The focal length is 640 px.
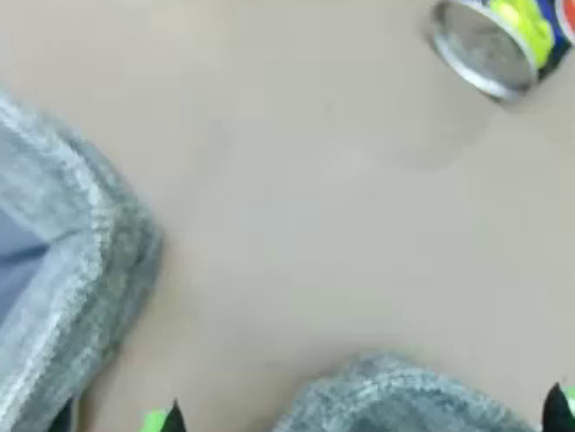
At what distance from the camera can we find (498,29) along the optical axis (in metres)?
0.226

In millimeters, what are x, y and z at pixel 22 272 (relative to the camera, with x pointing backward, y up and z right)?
(-239, -21, -104)

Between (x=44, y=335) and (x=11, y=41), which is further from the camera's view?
(x=11, y=41)

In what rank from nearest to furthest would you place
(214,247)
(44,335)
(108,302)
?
(44,335)
(108,302)
(214,247)

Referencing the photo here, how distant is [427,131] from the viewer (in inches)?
10.38

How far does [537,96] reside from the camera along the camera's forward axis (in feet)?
0.882

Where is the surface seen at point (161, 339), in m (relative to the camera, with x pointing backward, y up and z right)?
(-0.244, -0.047, -0.049)

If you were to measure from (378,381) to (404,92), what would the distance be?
5.29 inches

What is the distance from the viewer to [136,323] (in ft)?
0.805

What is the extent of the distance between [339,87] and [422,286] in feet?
0.291

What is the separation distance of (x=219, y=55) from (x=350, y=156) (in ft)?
0.227

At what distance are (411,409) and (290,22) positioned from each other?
168 millimetres

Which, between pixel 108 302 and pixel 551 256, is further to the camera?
pixel 551 256

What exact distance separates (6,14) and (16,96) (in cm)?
4.1

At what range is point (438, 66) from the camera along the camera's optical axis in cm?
26.9

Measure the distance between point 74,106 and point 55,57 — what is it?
0.026 m

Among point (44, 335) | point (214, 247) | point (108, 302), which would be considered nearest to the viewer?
point (44, 335)

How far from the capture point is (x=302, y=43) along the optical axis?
26.8cm

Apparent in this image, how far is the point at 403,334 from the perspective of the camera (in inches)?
9.79

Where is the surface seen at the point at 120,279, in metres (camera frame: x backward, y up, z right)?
(-0.204, -0.020, -0.054)

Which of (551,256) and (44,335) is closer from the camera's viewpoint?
(44,335)

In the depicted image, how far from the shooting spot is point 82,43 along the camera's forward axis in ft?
0.867

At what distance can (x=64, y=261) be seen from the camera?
23.4 cm
